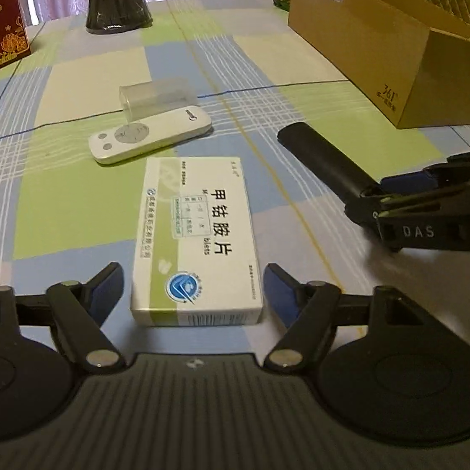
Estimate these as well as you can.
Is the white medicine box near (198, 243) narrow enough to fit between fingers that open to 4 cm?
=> No.
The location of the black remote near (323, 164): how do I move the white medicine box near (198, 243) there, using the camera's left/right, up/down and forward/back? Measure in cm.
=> 10.5 to the right / 5.3 up / 6.5 forward
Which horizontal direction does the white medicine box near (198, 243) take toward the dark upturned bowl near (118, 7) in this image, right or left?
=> left
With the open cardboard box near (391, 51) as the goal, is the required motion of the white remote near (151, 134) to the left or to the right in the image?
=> right
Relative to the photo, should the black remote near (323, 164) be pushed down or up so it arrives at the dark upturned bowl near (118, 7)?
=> up
